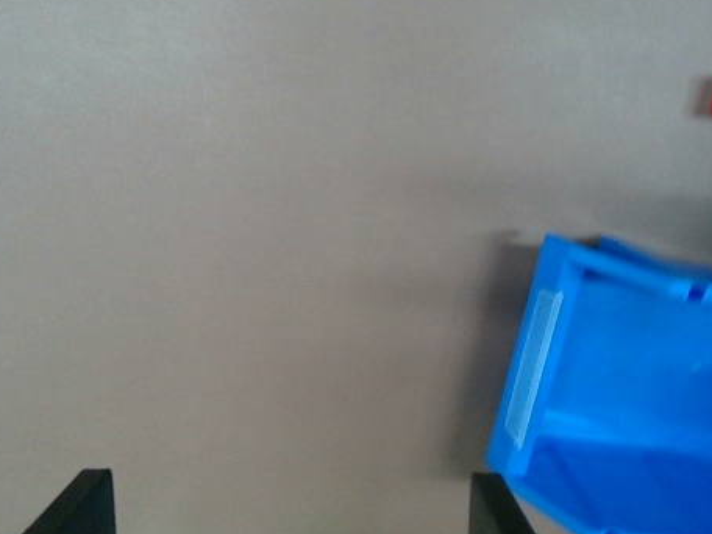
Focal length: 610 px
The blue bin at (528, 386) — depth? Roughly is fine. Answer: 55 centimeters
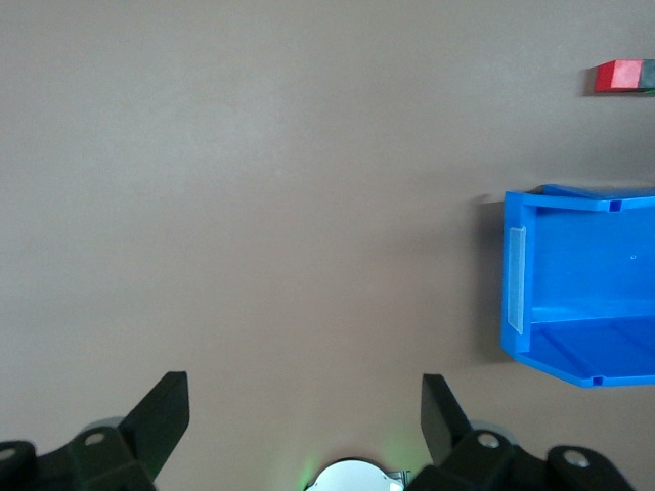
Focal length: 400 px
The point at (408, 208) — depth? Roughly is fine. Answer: 58 centimeters
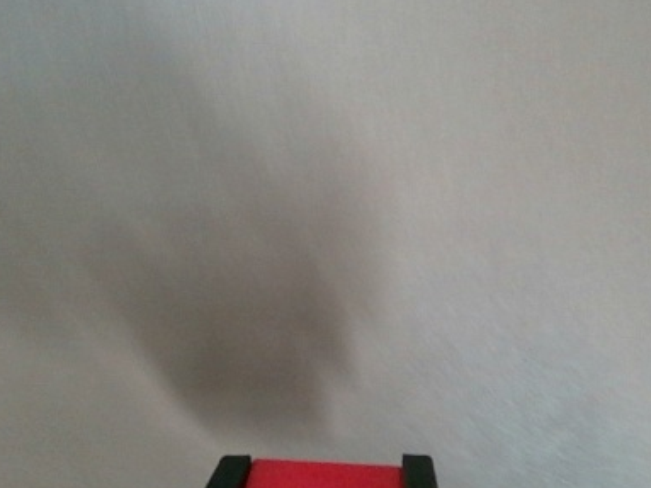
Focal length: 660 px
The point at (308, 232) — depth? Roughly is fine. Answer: 19 centimeters
